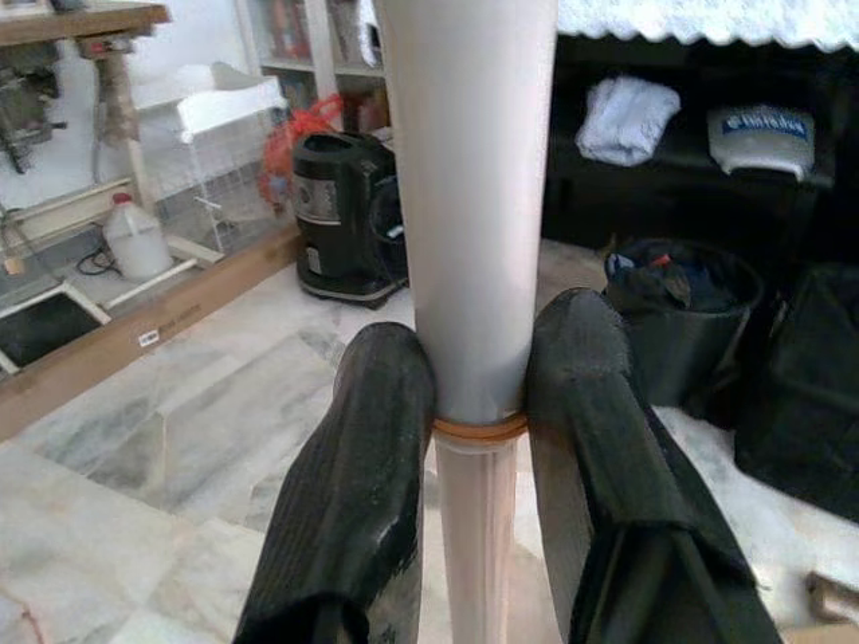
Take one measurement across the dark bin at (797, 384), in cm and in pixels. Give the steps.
Physical size ~ 37.7 cm
Opposite edges: (797, 290), (797, 495)
Apparent size = 495 - 290 = 205 px
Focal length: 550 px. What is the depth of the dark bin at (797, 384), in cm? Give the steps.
Distance = focal length * physical size / apparent size = 550 * 37.7 / 205 = 101.1 cm
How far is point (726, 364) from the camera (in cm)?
111.1
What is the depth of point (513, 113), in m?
0.072
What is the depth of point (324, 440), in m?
0.070
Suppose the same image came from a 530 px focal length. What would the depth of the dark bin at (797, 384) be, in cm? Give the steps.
Distance = focal length * physical size / apparent size = 530 * 37.7 / 205 = 97.5 cm
